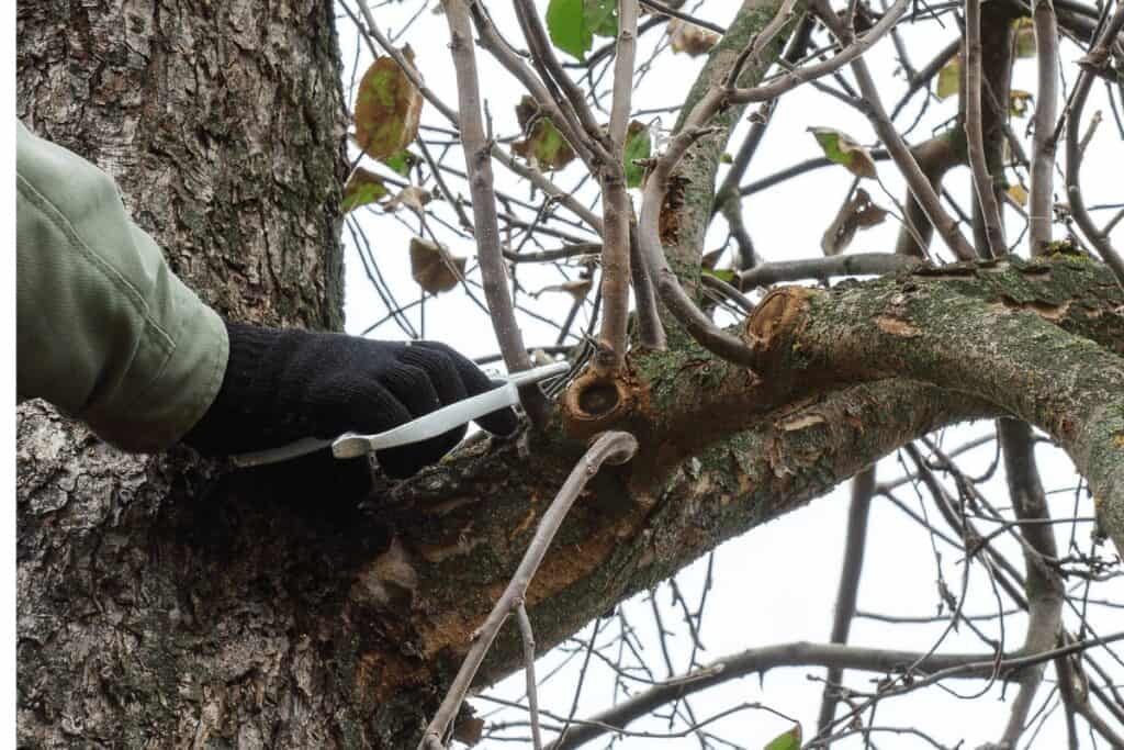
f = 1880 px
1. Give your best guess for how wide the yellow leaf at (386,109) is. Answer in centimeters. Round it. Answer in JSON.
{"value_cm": 4}
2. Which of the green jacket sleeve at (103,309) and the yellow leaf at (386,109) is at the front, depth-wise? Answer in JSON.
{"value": "green jacket sleeve"}
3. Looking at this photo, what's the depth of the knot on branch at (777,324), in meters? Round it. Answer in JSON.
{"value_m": 1.01}
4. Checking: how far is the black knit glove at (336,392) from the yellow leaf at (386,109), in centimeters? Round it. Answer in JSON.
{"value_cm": 35}
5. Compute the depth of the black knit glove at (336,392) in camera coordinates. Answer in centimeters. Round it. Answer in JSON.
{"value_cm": 99}
